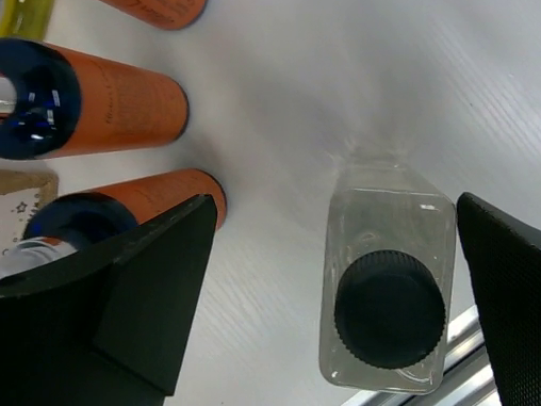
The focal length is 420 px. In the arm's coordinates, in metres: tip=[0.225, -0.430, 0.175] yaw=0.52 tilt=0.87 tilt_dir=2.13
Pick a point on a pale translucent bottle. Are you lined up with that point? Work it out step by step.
Pale translucent bottle: at (388, 294)
Where the gripper would land if it went straight down: (331, 204)
Offset right in the picture ≈ 0.018 m
Offset up in the picture ≈ -0.021 m
Picture right, in the arm's axes = (cos(yaw), sin(yaw)) = (cos(0.52), sin(0.52)) = (0.868, 0.497)
Picture up, in the arm's axes = (-sin(yaw), cos(yaw)) = (-0.497, 0.868)
Move = offset right * picture right + offset up * picture up = 0.018 * (0.868, 0.497) + (-0.021) * (-0.497, 0.868) = (0.026, -0.009) m
New position = tip + move = (0.225, -0.430) + (0.026, -0.009) = (0.251, -0.439) m
Distance to move = sqrt(0.026^2 + (-0.009)^2) = 0.028 m
Lined up (within 0.02 m)? 0.028 >= 0.02, so no
